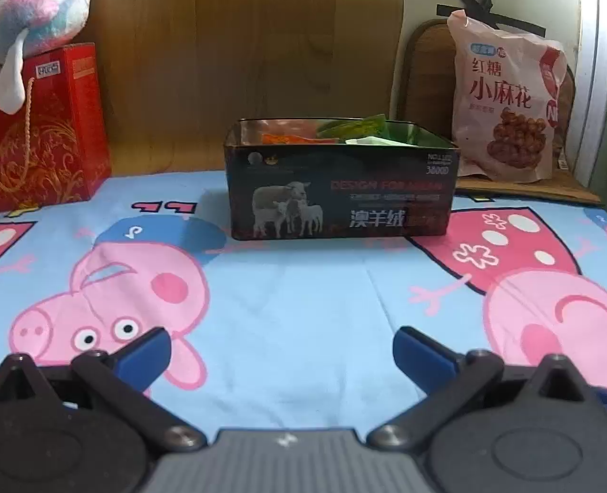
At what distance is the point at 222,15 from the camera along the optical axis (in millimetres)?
366

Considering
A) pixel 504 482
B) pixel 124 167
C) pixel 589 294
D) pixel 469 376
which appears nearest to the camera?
pixel 504 482

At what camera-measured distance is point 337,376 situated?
18.5 cm

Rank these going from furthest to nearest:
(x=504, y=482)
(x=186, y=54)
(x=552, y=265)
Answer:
(x=186, y=54), (x=552, y=265), (x=504, y=482)

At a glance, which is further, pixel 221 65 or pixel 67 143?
pixel 221 65

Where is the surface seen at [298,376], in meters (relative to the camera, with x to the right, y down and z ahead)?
(-0.003, 0.071, 0.184)

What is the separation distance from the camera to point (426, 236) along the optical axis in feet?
1.027

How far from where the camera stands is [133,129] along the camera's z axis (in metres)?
0.438

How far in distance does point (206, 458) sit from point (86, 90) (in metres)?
0.448

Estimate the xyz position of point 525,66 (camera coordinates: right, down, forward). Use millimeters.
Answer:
(311, -248, 372)

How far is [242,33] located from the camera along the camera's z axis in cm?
38.3

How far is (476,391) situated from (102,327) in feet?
0.717

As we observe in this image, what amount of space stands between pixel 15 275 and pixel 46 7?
27.9 centimetres

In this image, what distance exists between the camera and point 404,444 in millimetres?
58

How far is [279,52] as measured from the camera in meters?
0.404

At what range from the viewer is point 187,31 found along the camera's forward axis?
1.224 ft

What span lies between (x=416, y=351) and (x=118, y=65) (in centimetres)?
48.4

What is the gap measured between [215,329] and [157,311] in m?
0.044

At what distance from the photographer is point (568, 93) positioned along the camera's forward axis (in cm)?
47.4

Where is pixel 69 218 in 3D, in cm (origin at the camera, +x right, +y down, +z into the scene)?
(-25.7, -3.1, 32.7)

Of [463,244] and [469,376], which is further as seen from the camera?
[463,244]

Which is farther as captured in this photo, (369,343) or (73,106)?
(73,106)

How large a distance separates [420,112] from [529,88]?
0.563 ft
